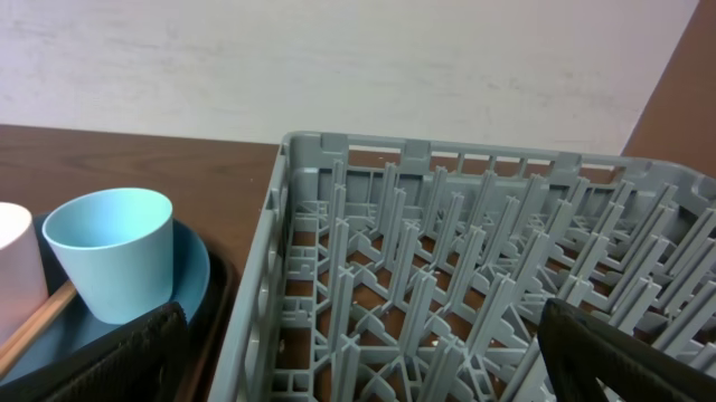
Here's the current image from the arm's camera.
Operator: How much reach is still needed along the approach axis to get level with the plate at [75, 328]?
A: 27.5 cm
B: 12.7 cm
Robot: B
Operator: How much reach is still needed along the approach axis to get level with the light-blue cup at [107, 233]?
A: 12.0 cm
B: 23.9 cm
C: 8.5 cm
D: 16.9 cm
Robot: D
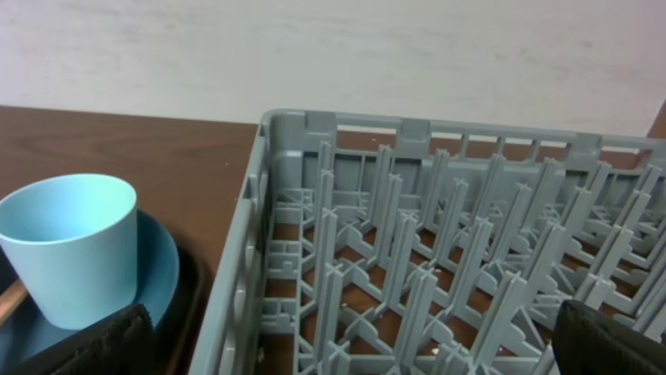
Operator: How much reach is still needed along the approach axis to get level with the light-blue cup at [63, 225]?
A: 16.9 cm
B: 8.2 cm
C: 4.0 cm
Robot: A
Operator: How much reach is still needed along the approach axis to get level with the plate at [26, 334]?
A: 6.0 cm
B: 1.3 cm
C: 2.8 cm
D: 12.7 cm
Robot: D
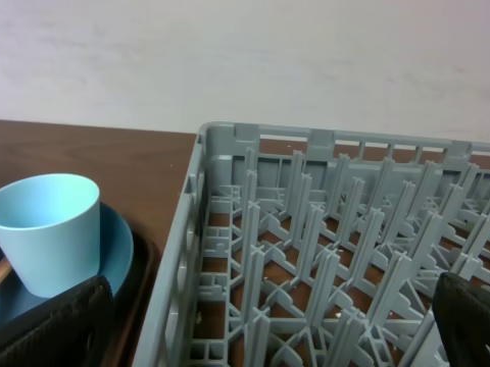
Operator: How much reach is still needed along the approach axis to get level with the plate at [10, 301]?
A: 1.3 cm
B: 5.9 cm
C: 2.8 cm
D: 12.7 cm
Robot: D
Operator: How much reach is still needed along the approach axis to get level with the light-blue cup at [40, 213]?
A: 16.9 cm
B: 12.0 cm
Robot: A
